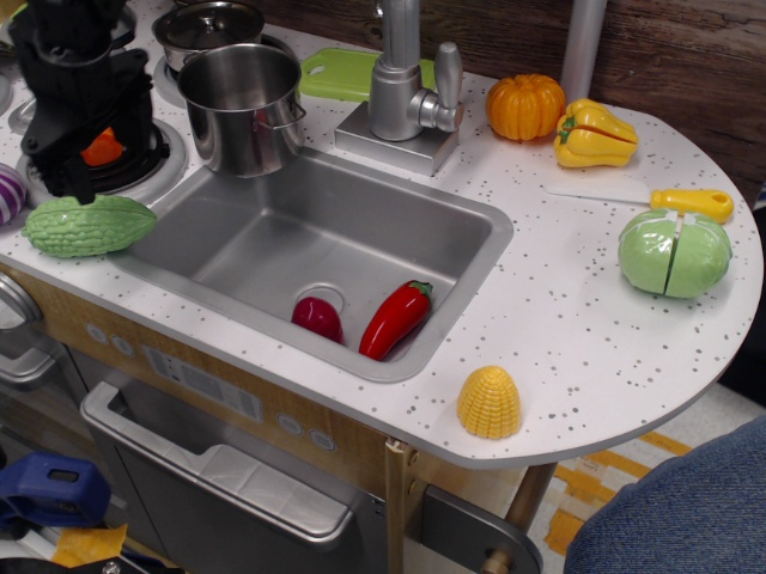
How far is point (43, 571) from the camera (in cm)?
26.3
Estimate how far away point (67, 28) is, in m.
0.376
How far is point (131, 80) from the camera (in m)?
0.450
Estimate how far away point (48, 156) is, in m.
0.425
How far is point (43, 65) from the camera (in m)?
0.405
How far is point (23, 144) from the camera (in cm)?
41.0
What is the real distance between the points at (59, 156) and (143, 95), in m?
0.068
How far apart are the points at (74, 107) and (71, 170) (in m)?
0.037
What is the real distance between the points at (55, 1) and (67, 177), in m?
0.109
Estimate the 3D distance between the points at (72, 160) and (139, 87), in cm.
6.8
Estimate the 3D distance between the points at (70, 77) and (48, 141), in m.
0.040
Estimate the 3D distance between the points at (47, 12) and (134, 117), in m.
0.112
